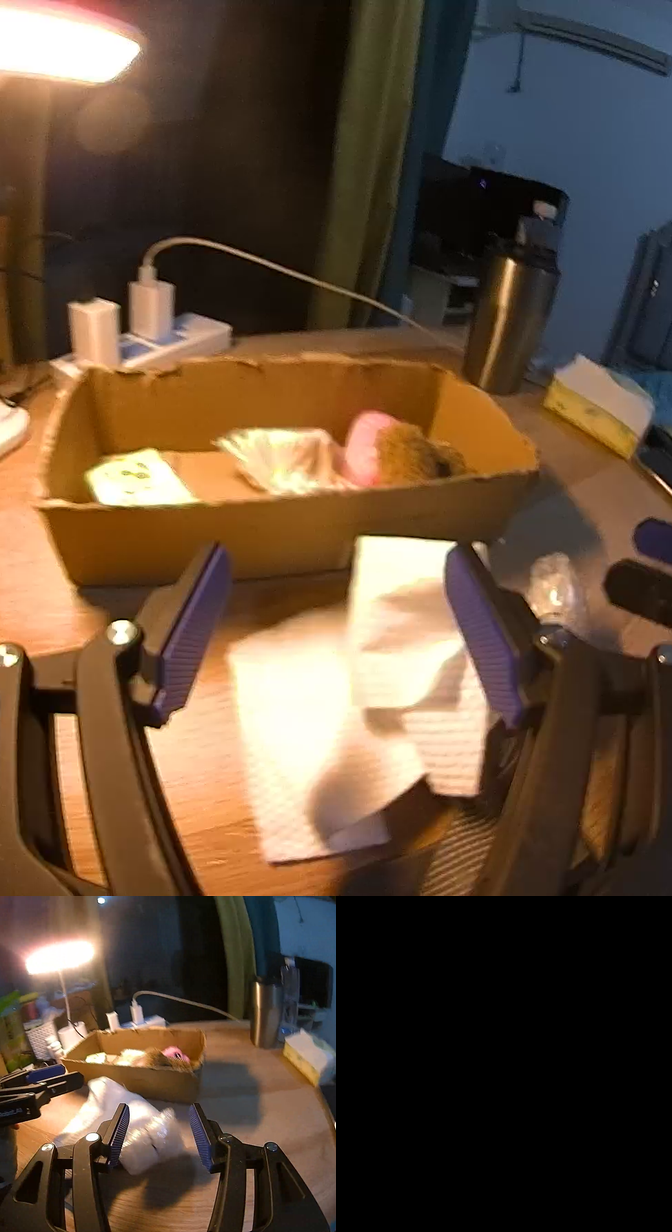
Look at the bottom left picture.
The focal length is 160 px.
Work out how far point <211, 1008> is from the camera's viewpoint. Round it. 88 centimeters.
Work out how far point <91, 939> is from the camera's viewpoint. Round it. 41 centimeters.
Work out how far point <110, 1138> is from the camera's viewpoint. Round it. 7 centimeters.
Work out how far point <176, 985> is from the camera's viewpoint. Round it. 81 centimeters.
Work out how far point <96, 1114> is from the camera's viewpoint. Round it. 16 centimeters.
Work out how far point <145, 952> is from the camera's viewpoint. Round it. 68 centimeters.
